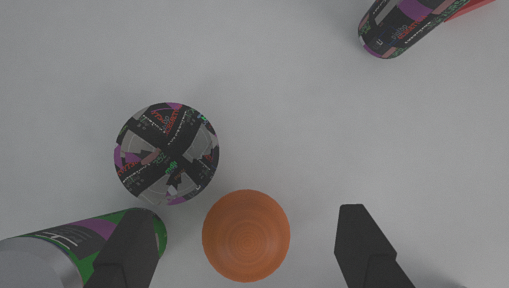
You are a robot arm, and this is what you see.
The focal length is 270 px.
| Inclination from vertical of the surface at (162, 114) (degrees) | 37 |
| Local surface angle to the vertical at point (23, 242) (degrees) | 45 |
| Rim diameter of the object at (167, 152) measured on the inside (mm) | 72 |
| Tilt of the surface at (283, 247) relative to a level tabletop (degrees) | 51 |
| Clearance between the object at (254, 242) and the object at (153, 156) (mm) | 14 |
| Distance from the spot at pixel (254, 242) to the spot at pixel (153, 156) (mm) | 119 |
